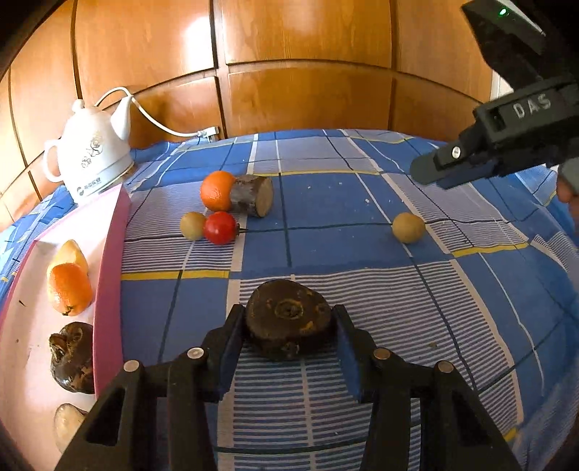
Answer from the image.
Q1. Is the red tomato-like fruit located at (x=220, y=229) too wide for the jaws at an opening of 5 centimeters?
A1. No

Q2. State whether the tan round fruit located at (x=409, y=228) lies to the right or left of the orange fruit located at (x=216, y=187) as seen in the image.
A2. Right

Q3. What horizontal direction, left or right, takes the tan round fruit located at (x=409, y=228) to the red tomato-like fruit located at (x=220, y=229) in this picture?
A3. Left

